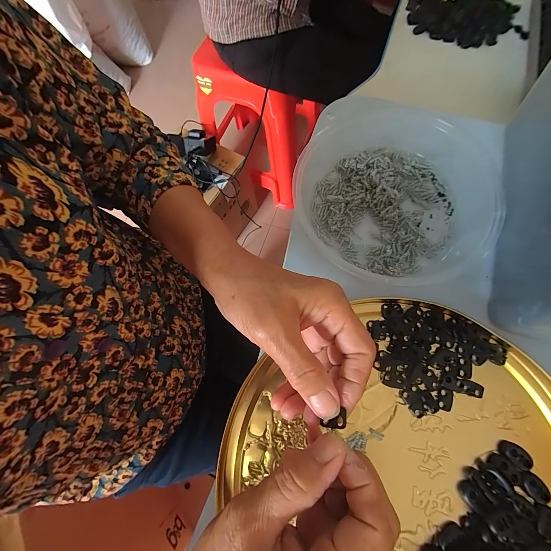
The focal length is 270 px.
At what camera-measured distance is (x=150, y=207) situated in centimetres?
25.4

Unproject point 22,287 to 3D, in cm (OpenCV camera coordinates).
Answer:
(-14.7, 0.7, 15.5)

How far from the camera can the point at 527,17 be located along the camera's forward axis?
459 millimetres

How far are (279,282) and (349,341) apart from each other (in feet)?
0.19

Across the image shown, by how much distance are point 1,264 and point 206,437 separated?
0.32 meters

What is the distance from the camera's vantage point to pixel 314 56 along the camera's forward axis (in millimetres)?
612

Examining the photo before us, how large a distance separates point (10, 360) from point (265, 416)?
0.19m

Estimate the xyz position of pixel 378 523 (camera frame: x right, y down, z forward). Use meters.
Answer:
(0.049, 0.118, 0.128)

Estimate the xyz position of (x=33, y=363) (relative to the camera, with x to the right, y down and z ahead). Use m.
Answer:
(-0.153, 0.056, 0.171)

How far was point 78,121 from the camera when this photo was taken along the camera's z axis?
204 mm

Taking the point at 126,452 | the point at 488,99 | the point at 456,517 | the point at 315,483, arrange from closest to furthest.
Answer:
the point at 315,483
the point at 456,517
the point at 126,452
the point at 488,99

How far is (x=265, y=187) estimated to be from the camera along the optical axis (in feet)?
3.33

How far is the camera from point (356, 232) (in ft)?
0.94

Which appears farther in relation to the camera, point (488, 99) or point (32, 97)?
point (488, 99)

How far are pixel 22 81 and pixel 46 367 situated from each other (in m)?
0.18

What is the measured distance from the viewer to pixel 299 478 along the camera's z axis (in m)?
0.14

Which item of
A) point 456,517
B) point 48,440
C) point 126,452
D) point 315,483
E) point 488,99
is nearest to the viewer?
point 315,483

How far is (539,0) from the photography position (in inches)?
17.72

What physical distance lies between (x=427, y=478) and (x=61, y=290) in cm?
31.2

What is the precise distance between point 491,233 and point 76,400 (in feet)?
1.22

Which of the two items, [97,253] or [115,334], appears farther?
[115,334]

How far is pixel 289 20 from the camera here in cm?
56.5
